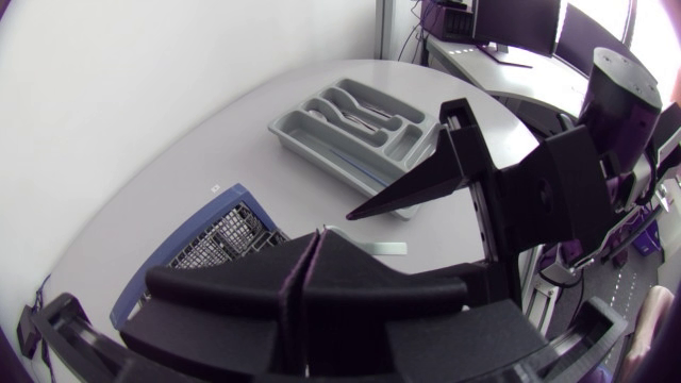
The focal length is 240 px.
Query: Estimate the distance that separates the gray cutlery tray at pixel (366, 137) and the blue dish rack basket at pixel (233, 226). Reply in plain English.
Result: Around 35.9cm.
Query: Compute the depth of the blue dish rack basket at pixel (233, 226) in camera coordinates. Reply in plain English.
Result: It's 29.0cm away.
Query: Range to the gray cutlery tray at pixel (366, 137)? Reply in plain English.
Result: The gray cutlery tray at pixel (366, 137) sits about 54.1cm away.
